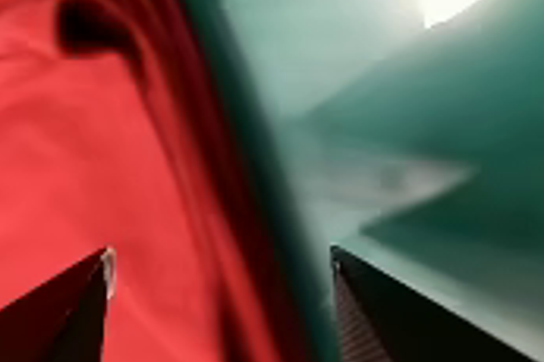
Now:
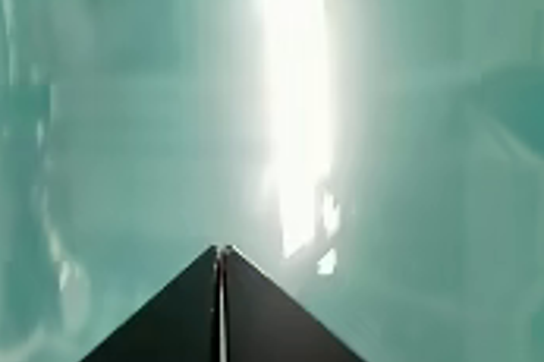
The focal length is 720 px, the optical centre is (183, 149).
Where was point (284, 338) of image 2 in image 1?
on the gripper
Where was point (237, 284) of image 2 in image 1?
on the gripper
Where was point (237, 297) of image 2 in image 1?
on the gripper
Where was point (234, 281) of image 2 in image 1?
on the gripper
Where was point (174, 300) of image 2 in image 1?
on the gripper
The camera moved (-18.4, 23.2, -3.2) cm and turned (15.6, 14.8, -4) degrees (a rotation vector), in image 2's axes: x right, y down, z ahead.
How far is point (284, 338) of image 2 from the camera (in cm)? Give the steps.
Same point in image 1: it moves with the camera, so can't triangulate
Estimated depth ≈ 11.7 cm
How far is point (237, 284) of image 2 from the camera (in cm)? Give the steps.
Same point in image 1: it moves with the camera, so can't triangulate
Estimated depth ≈ 14.0 cm
